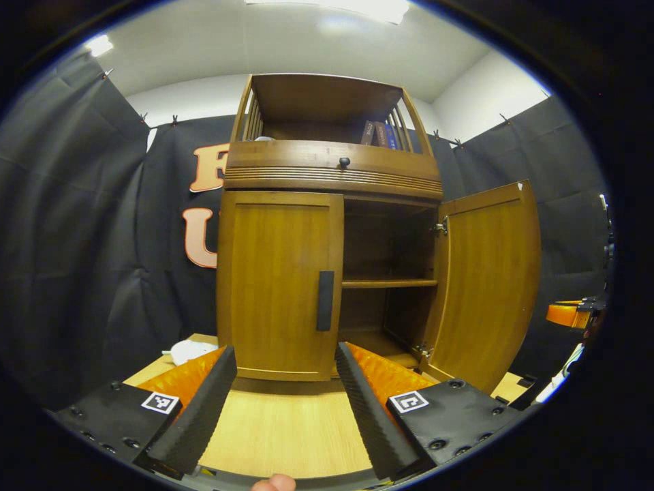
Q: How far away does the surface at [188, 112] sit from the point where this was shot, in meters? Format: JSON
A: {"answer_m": 1.036}
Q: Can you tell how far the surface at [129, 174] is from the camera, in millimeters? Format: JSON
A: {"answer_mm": 707}
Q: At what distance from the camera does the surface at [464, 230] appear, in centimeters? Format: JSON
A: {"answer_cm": 44.4}
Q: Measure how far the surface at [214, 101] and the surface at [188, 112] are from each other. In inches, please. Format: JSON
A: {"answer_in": 8.2}
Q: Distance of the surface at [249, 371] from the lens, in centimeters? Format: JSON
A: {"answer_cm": 42.9}
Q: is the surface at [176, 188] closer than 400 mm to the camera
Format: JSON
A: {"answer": false}
